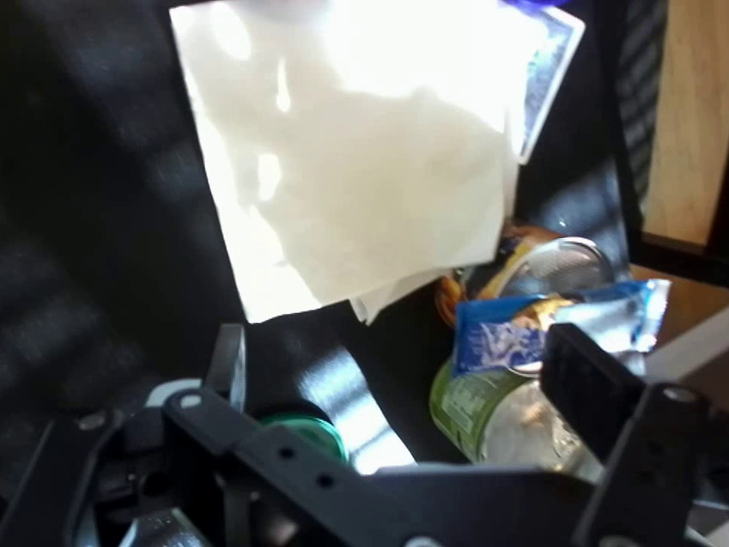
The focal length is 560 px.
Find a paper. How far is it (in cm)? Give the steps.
Position in the image: (351, 93)
Edges: (205, 167), (511, 96)
Size in the image = √((511 - 205)² + (167 - 96)²) = 314 px
Real size ≈ 18.1 cm
Distance = focal length · real size / size in the image = 560 · 18.1 / 314 = 32.3 cm
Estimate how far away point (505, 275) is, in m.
0.30
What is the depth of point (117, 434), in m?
0.10
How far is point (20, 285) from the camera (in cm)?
29.9
